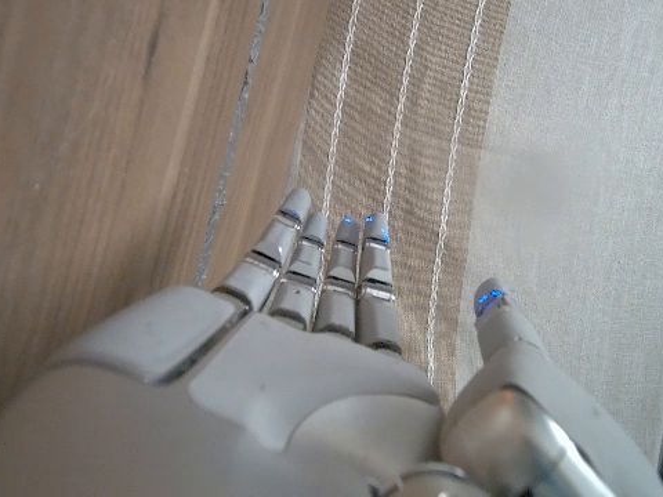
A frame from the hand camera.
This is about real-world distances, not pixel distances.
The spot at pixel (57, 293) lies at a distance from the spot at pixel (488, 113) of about sixty centimetres.
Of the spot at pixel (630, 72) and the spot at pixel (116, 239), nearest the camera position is the spot at pixel (116, 239).
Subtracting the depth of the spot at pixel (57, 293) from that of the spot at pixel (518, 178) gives thirty-nine centimetres.
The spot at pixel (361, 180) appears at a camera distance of fifty-four centimetres.
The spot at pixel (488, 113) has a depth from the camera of fifty-three centimetres.
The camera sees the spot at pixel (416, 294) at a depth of fifty-four centimetres.
